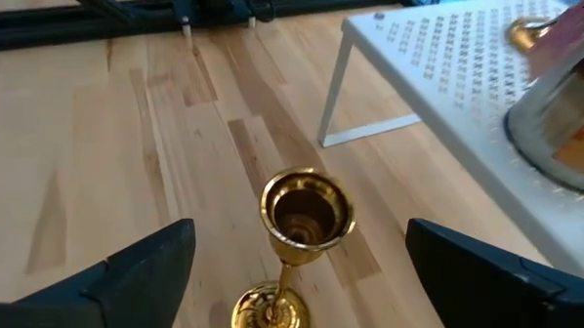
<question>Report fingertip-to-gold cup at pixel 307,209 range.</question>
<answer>0.5 in</answer>
